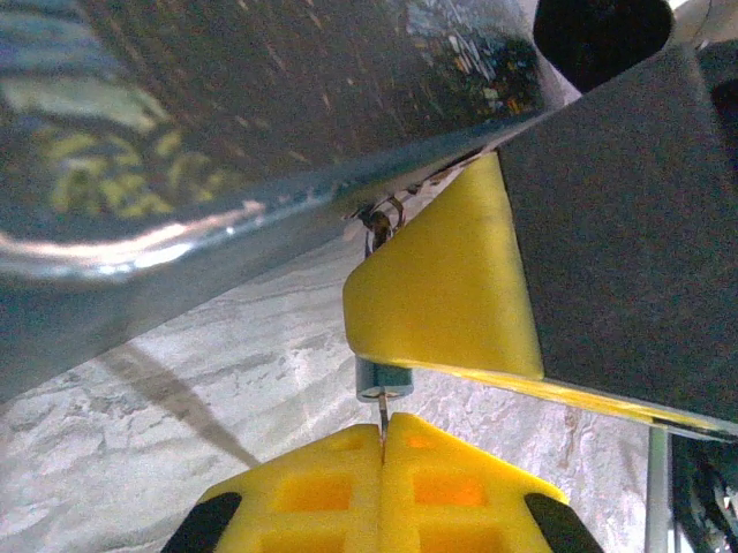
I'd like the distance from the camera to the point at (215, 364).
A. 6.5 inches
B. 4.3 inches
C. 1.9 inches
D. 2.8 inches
B
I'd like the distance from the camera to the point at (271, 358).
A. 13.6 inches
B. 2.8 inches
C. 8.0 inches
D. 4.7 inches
D
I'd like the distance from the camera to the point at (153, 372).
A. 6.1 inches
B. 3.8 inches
B
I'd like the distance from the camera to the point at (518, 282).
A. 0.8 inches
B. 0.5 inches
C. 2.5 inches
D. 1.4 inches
C
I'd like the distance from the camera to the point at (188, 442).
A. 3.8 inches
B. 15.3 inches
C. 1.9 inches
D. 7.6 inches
A
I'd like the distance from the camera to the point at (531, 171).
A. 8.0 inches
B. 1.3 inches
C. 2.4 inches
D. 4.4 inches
C
